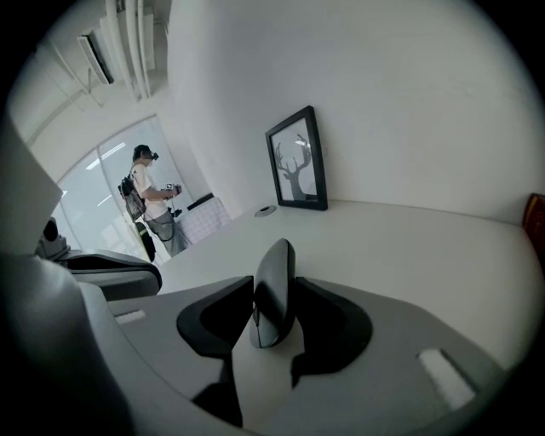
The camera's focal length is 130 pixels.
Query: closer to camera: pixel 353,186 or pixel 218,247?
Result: Pixel 353,186
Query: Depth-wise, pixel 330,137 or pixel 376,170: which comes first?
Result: Pixel 376,170
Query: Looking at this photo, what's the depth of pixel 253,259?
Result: 21 centimetres
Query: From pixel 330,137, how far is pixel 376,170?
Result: 10 centimetres
